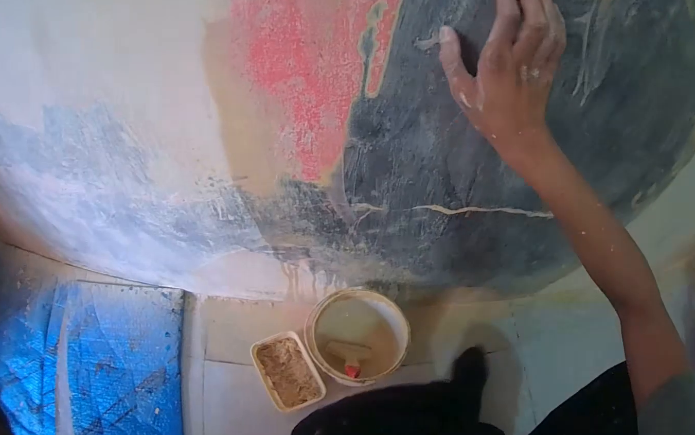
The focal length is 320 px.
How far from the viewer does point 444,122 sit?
0.31 meters

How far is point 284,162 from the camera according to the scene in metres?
0.37

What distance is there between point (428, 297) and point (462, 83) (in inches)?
23.43

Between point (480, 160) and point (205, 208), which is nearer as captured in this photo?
point (480, 160)

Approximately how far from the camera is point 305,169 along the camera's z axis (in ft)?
1.24

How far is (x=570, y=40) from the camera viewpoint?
0.693 ft

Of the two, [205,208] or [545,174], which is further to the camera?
[205,208]

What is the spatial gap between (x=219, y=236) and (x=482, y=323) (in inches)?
25.70

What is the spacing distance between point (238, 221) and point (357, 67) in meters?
0.30

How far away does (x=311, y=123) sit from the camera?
320 mm

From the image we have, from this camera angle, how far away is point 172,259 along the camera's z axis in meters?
0.60

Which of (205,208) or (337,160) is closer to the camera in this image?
(337,160)

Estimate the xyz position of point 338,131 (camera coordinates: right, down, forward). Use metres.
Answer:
(-0.010, -0.091, 0.327)

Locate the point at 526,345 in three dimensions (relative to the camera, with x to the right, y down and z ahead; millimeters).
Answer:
(441, 340, 668)

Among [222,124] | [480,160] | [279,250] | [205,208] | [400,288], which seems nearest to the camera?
[222,124]

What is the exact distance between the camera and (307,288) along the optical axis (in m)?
0.67

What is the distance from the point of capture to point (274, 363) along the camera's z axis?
0.65 meters

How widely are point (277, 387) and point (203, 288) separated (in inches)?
11.59

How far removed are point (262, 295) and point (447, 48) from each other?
25.73 inches

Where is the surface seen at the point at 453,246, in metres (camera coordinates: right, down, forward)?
(0.183, 0.052, 0.527)

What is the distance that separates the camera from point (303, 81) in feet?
0.91

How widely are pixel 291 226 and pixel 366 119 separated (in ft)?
0.73

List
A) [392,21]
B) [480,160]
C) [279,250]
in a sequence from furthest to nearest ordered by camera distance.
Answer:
[279,250], [480,160], [392,21]
